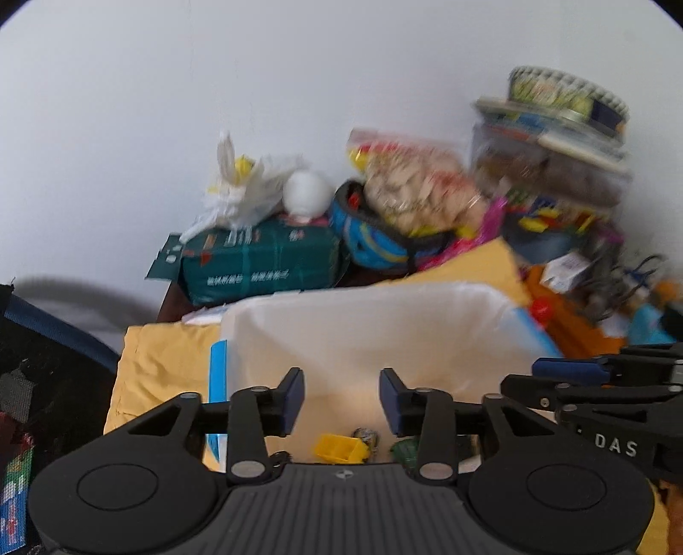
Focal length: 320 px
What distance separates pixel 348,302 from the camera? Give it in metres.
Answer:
0.278m
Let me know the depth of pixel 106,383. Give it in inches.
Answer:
22.6in
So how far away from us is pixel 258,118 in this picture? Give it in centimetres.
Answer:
51.5cm
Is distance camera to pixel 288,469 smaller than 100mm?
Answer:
Yes
